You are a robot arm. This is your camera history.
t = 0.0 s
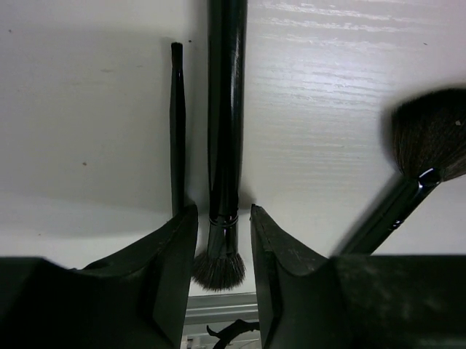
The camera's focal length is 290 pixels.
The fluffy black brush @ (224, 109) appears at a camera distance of 10.3 centimetres.
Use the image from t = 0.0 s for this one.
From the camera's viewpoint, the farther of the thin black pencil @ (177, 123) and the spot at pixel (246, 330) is the spot at pixel (246, 330).
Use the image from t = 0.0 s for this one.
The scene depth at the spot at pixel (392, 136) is 12.6 centimetres.
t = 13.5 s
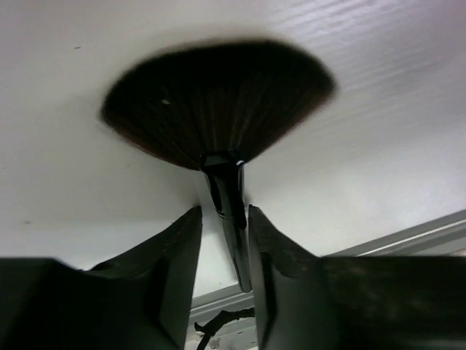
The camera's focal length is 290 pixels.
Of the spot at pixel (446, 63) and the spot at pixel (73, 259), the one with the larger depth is the spot at pixel (73, 259).
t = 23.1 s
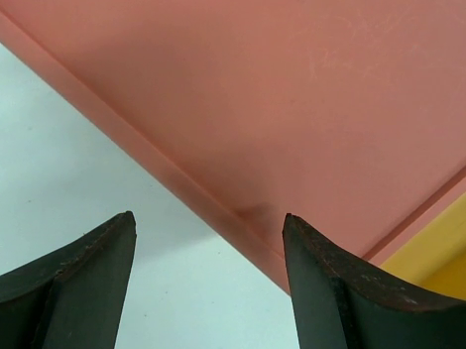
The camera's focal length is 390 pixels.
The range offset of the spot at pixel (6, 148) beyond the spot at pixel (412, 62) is 17.1 centimetres.
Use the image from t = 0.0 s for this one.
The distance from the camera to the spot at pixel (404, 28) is 9.5 centimetres.
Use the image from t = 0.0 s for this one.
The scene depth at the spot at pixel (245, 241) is 17.8 centimetres.
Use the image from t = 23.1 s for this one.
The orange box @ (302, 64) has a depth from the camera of 15.2 centimetres.
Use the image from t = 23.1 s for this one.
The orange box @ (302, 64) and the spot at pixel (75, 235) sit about 26.8 centimetres from each other.
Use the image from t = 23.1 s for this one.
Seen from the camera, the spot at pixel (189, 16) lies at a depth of 15.0 centimetres.
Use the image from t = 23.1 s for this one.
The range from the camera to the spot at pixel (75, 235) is 33.8 centimetres.
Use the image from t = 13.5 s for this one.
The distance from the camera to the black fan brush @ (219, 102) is 10.4 centimetres.
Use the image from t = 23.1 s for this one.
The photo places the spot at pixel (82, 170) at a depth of 32.2 centimetres.
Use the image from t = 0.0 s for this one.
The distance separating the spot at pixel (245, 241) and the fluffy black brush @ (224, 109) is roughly 10.0 centimetres.
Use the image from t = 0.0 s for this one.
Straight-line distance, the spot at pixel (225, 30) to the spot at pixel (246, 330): 23.9 centimetres.
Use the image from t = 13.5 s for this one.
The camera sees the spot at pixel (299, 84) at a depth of 10.4 centimetres.
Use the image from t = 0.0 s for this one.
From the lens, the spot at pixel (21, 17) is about 8.1 centimetres away.
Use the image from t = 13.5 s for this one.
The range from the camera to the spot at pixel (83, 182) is 11.8 centimetres.
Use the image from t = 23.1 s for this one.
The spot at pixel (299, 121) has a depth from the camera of 15.8 centimetres.
